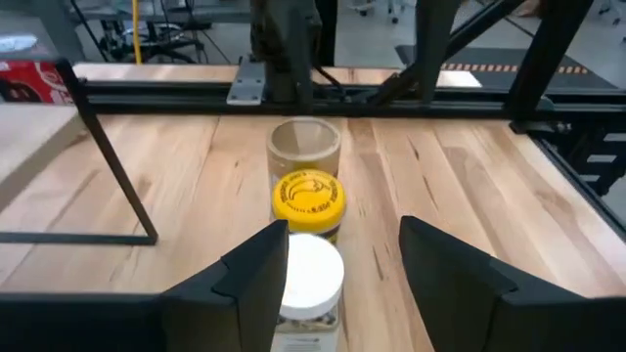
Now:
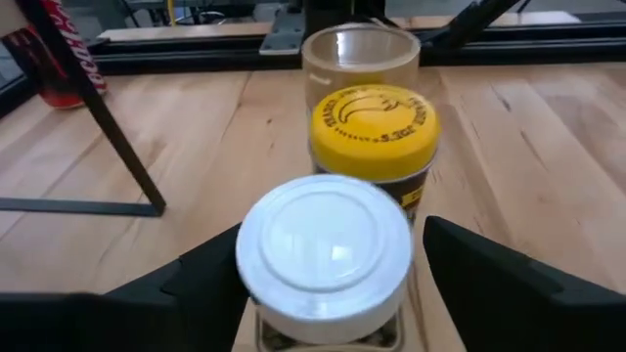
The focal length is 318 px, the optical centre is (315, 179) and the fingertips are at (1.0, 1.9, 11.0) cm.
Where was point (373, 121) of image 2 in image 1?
[307, 199]
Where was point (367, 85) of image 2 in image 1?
[306, 170]
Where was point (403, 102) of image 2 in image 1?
[326, 184]
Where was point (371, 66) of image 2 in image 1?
[309, 156]
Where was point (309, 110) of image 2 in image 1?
[271, 184]
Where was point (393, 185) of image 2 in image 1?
[323, 234]
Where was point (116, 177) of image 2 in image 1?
[112, 212]
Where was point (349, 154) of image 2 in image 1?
[295, 219]
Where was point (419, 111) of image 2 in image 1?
[333, 192]
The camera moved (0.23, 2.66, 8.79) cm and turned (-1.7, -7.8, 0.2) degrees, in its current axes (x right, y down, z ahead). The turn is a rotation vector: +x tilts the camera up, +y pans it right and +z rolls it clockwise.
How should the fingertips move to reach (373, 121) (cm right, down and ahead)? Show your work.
In image 1: (307, 199)
Lens distortion: small
Without the rotation = (307, 199) rotated by (1.7, 7.8, -0.2) degrees = (350, 190)
Parallax in y = 190 - 121 = 69 px
Pixels from centre = 190 - 179 = 11 px
Depth = (focal length * move down - pixels from centre * move ahead) / parallax = (318 * 2.66 - 11 * 8.79) / 69 = (845.88 - 96.69) / 69 = 749.19 / 69 = 10.9 cm
Right of the camera = (x - centre x) * depth / focal length = (373 - 315) * 10.9 / 318 = 2.0 cm
Down from the camera = (y - centre y) * depth / focal length = (121 - 179) * 10.9 / 318 = -2.0 cm
Offset = (right, down, depth) - fingertips = (2.0, -2.0, 10.9) - (1.0, 1.9, 11.0) = (1.0, -3.9, -0.1) cm
Between the fingers? no
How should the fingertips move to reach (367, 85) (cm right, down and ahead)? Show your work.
In image 1: (306, 170)
Lens distortion: small
Without the rotation = (306, 170) rotated by (1.7, 7.8, -0.2) degrees = (349, 160)
Parallax in y = 160 - 85 = 75 px
Pixels from centre = 160 - 179 = -19 px
Depth = (focal length * move down - pixels from centre * move ahead) / parallax = (318 * 2.66 - (-19) * 8.79) / 75 = (845.88 - (-167.01)) / 75 = 1012.89 / 75 = 13.5 cm
Right of the camera = (x - centre x) * depth / focal length = (367 - 315) * 13.5 / 318 = 2.2 cm
Down from the camera = (y - centre y) * depth / focal length = (85 - 179) * 13.5 / 318 = -4.0 cm
Offset = (right, down, depth) - fingertips = (2.2, -4.0, 13.5) - (1.0, 1.9, 11.0) = (1.2, -5.9, 2.5) cm
Between the fingers? no
